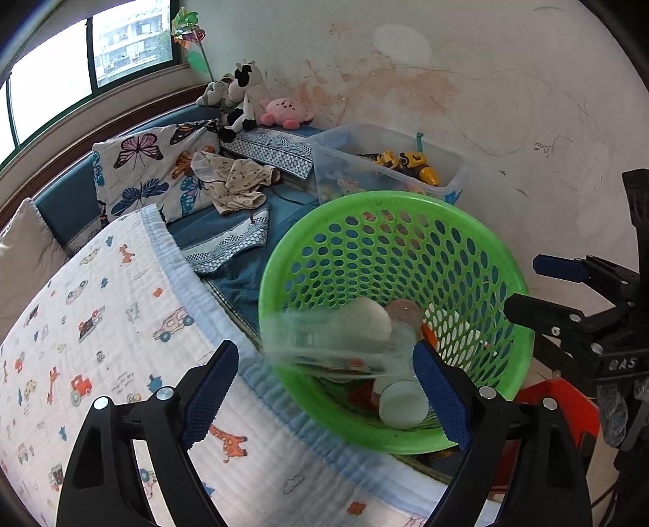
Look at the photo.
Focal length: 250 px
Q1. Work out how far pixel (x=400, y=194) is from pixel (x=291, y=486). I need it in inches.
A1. about 12.3 inches

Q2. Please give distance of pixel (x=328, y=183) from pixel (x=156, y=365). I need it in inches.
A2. about 26.5 inches

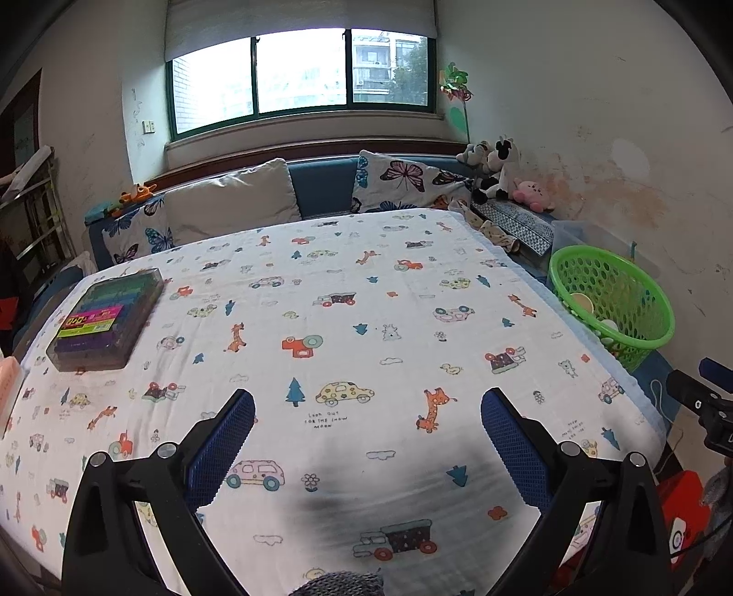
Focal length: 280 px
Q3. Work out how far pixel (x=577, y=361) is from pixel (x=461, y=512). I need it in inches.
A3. about 8.9 inches

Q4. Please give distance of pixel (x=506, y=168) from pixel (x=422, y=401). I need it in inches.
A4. about 53.6 inches

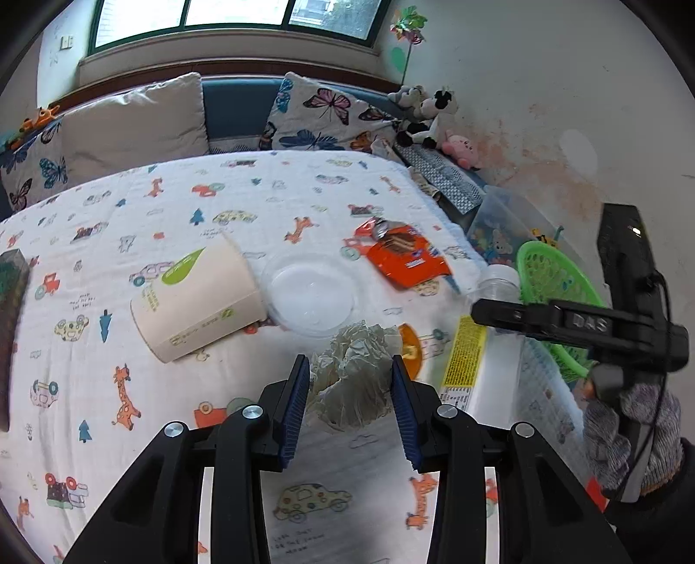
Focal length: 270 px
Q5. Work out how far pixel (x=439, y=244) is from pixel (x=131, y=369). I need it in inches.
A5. about 15.0 inches

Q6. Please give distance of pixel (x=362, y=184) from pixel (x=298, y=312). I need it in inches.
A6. about 10.7 inches

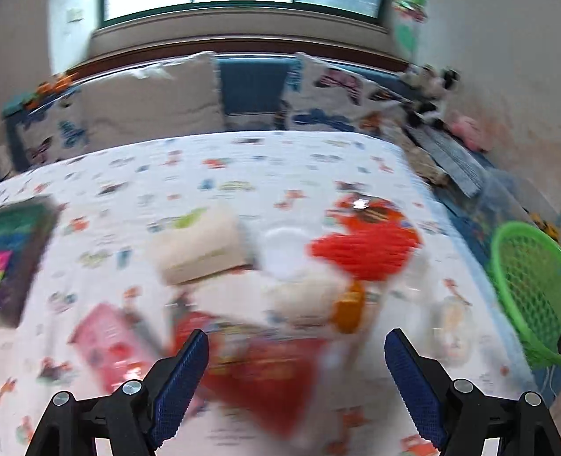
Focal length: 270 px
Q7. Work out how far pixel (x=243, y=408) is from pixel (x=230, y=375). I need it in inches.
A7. about 0.9 inches

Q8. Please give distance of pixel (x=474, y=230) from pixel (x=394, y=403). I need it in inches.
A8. about 35.2 inches

